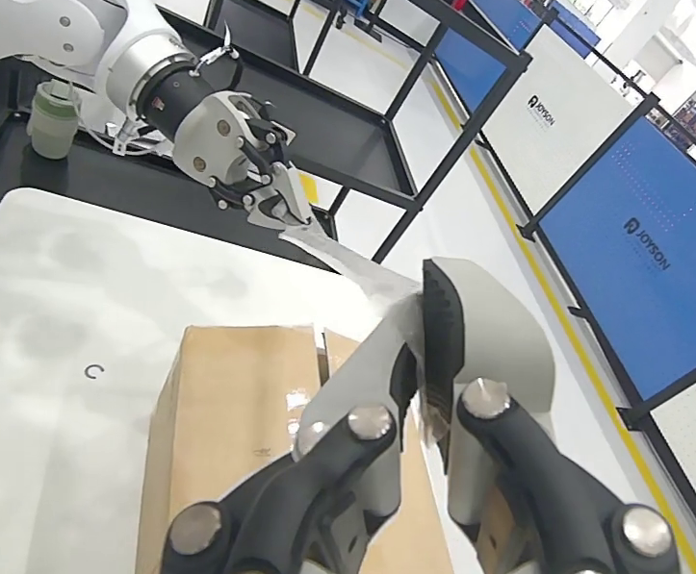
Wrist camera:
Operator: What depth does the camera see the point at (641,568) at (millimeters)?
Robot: 57 mm
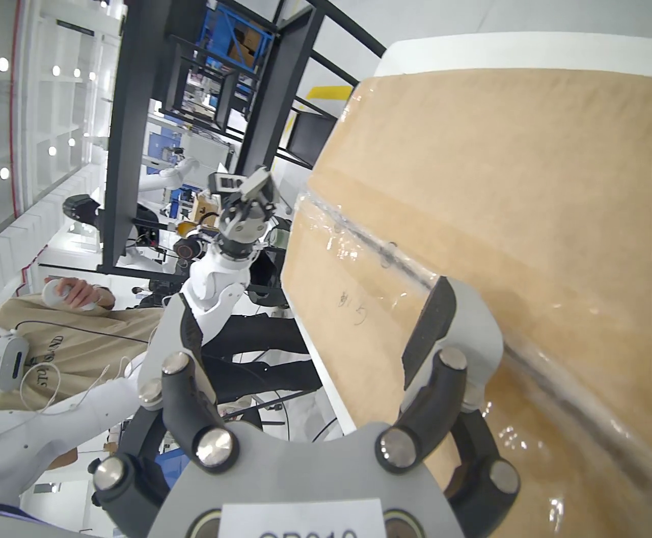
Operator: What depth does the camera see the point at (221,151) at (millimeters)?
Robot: 3671 mm
